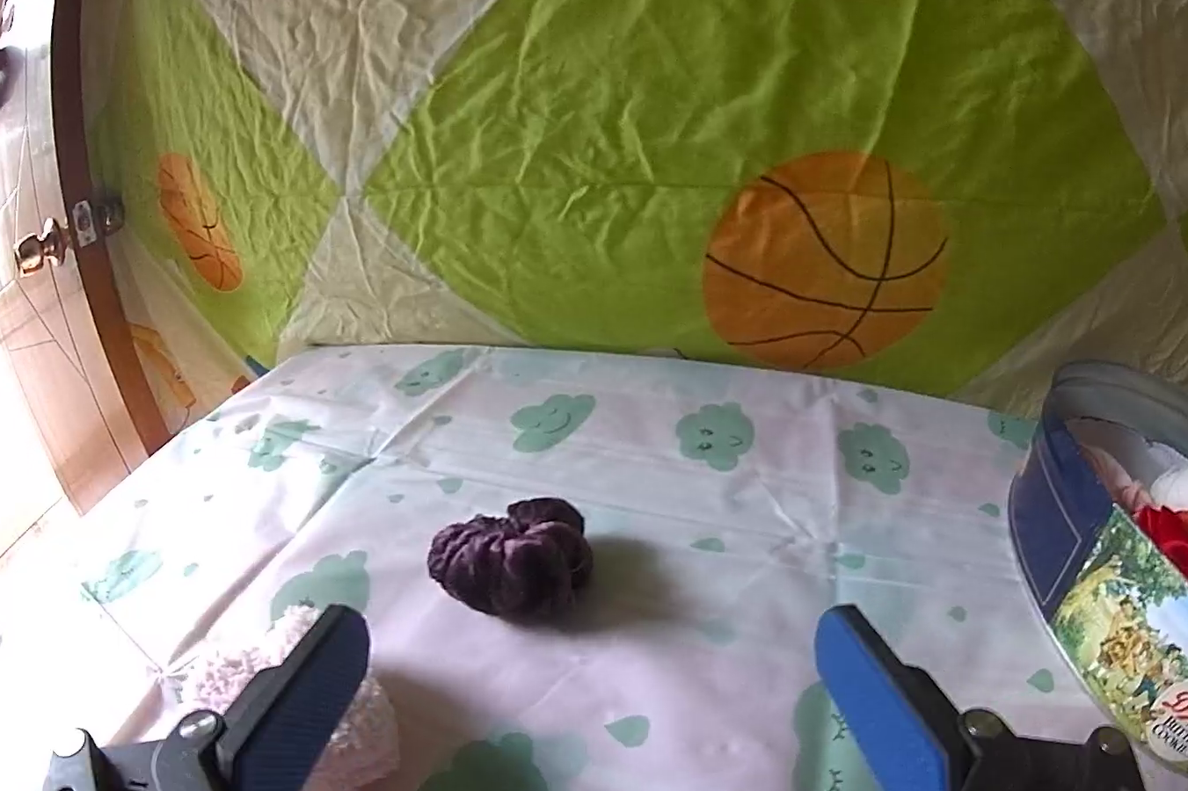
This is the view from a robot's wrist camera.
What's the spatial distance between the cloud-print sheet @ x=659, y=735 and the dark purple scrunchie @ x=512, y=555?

Around 7.9 centimeters.

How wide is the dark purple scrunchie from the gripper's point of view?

Roughly 6.4 centimeters.

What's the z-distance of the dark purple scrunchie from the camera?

It's 18.2 centimeters away.

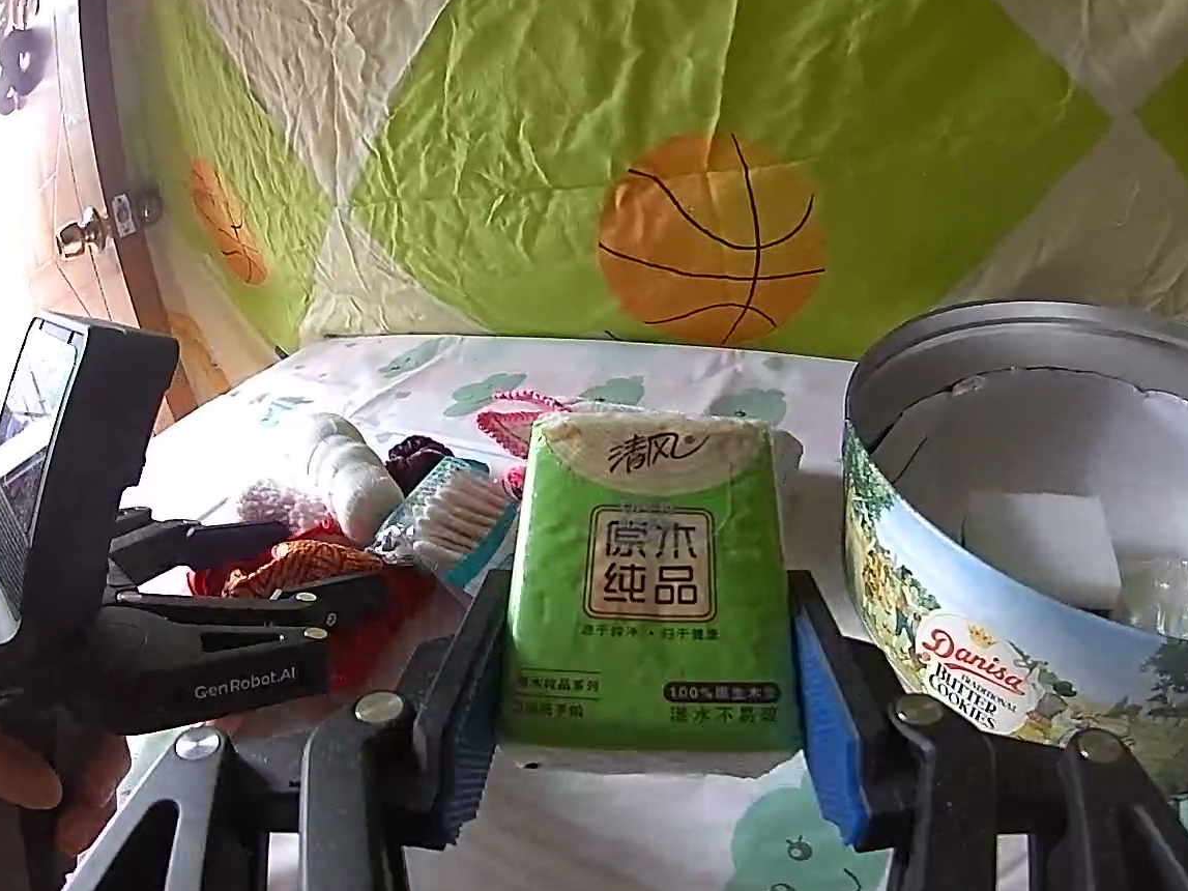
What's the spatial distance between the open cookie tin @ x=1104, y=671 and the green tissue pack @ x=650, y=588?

Around 12.0 centimeters.

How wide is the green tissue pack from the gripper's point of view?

Roughly 4.7 centimeters.

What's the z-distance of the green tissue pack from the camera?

It's 10.4 centimeters away.

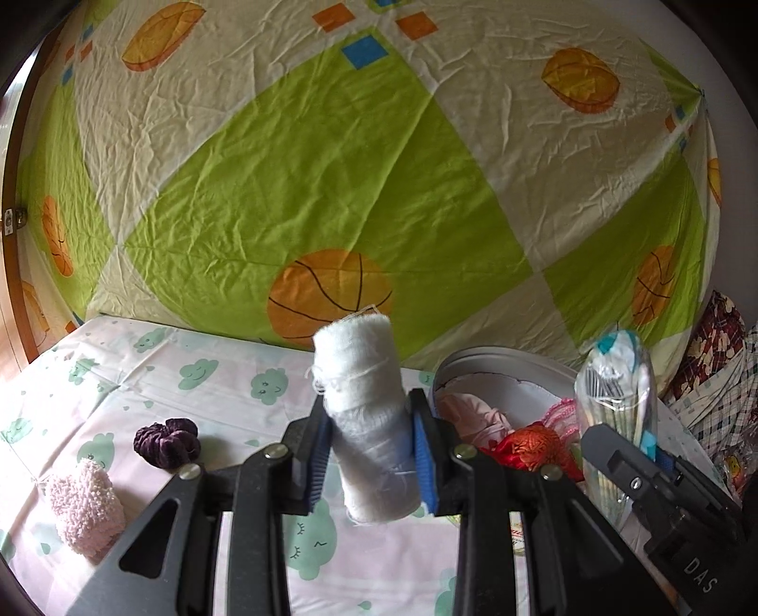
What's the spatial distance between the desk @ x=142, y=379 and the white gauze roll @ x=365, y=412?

Around 32.5 centimeters.

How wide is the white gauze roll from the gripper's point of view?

Roughly 2.8 centimeters.

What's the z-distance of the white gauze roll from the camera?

It's 9.7 centimeters away.

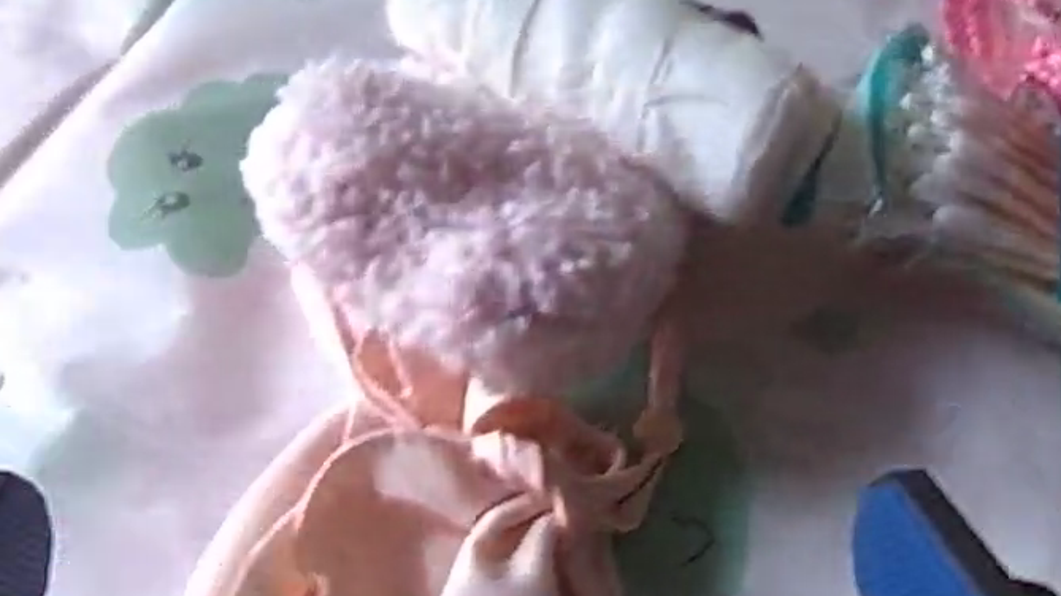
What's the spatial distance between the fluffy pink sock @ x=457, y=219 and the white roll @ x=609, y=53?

Around 4.3 centimeters.

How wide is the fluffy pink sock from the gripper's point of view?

Roughly 4.7 centimeters.

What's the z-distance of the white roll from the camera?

It's 16.3 centimeters away.

